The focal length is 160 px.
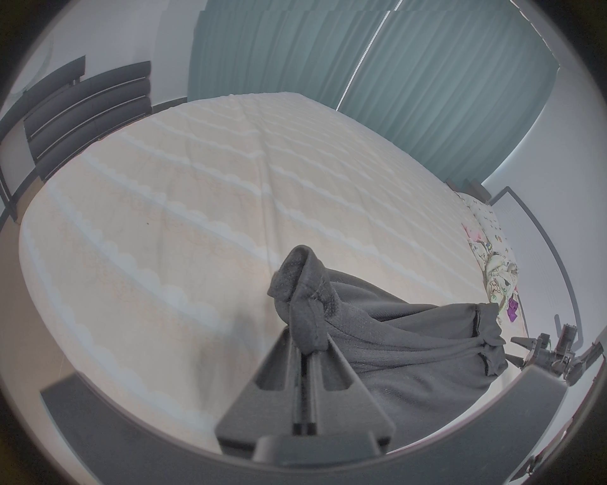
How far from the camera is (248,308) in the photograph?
0.123 metres

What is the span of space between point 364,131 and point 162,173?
998mm

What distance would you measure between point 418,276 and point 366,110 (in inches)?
59.59

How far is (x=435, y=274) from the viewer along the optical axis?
253 mm

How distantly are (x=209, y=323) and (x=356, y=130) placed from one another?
35.30 inches

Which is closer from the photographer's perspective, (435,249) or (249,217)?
(249,217)

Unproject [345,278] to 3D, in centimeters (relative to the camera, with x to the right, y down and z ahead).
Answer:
(4.2, 3.6, 15.6)

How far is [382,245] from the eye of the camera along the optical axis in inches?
9.14

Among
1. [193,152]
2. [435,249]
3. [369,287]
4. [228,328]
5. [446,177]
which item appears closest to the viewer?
[228,328]

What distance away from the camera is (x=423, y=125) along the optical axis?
1035mm

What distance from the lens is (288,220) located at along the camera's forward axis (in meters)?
0.192

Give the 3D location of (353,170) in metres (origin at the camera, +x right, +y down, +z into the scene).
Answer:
(0.117, -0.165, 0.348)

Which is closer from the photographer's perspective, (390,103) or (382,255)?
(382,255)

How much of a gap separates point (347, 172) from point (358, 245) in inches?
7.71

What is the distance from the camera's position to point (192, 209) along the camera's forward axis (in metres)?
0.152

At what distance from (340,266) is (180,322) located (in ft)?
0.530

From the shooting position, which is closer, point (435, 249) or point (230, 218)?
point (230, 218)

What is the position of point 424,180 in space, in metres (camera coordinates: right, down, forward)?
(0.609, -0.309, 0.674)

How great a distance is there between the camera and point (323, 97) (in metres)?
1.110

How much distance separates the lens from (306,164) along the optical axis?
283mm

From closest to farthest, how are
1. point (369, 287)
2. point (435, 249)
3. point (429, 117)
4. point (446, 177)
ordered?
1. point (369, 287)
2. point (435, 249)
3. point (429, 117)
4. point (446, 177)

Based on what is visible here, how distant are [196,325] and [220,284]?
0.124 feet

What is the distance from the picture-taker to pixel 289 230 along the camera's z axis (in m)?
0.184
